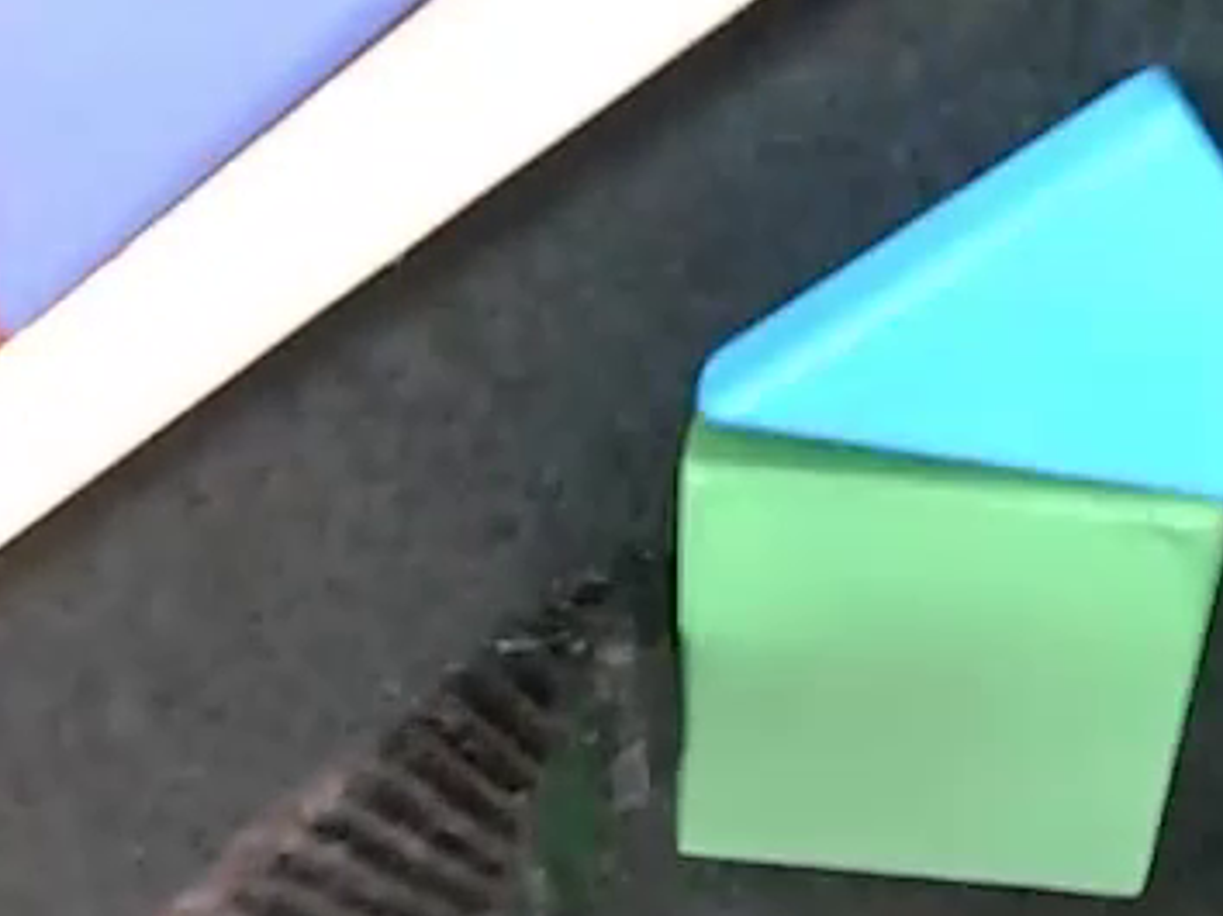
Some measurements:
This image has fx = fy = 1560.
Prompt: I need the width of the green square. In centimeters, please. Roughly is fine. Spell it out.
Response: Four centimetres

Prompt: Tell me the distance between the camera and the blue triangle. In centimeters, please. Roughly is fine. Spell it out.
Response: Ten centimetres

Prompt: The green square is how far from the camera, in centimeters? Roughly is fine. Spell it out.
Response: Eleven centimetres

